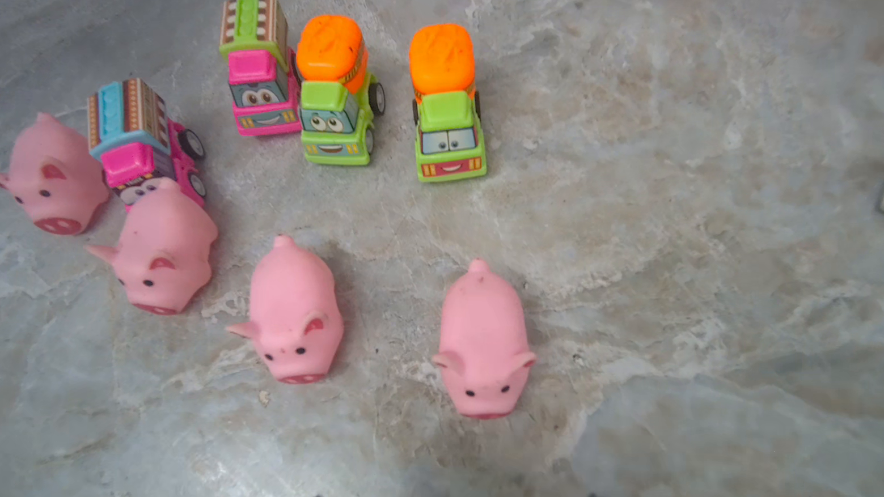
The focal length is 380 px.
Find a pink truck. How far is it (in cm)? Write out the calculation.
Location: (144, 149)
Edges: (142, 81), (149, 192)
Size in pixels = √((149 − 142)² + (192 − 81)²) = 111 px
True size ≈ 4.6 cm
Distance from the camera = focal length × true size / size in pixels = 380 × 4.6 / 111 = 15.7 cm
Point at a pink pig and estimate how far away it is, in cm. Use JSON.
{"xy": [53, 182], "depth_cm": 16.5}
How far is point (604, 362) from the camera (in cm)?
14.1
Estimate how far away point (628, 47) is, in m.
0.18
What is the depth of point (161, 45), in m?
0.22
